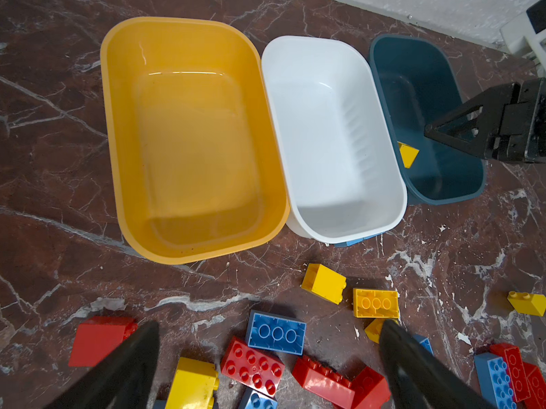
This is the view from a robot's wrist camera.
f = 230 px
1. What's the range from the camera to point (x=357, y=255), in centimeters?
It's roughly 33.3 cm from the lens.
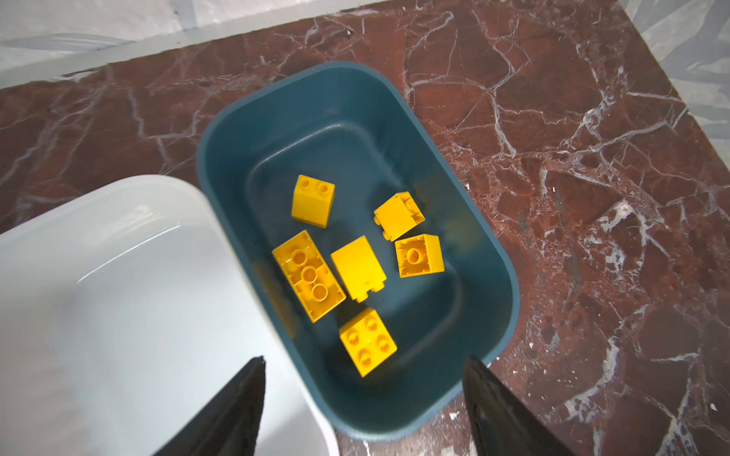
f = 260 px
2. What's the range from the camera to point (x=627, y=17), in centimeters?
It's roughly 36.1 cm from the lens.
